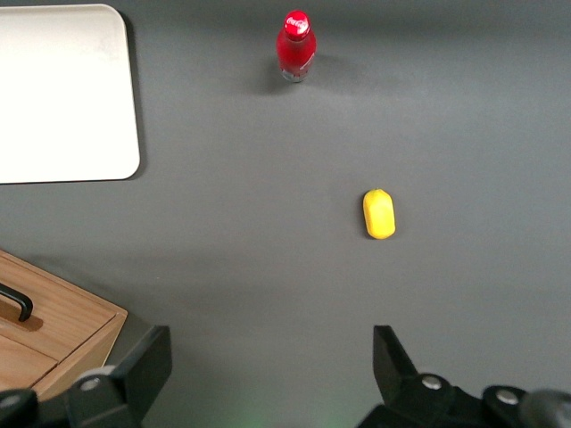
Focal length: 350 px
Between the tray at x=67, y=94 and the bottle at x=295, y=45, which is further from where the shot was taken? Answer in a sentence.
The tray is the more distant one.
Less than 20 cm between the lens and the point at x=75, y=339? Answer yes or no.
no
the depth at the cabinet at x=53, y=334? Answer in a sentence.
I'd estimate 50.5 cm.
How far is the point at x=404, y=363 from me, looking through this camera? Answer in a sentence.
It's about 10.8 cm away.
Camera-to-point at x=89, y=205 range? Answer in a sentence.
It's about 58.0 cm away.
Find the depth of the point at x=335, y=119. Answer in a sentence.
That's 55.5 cm.
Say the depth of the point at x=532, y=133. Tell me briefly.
Around 56.0 cm.
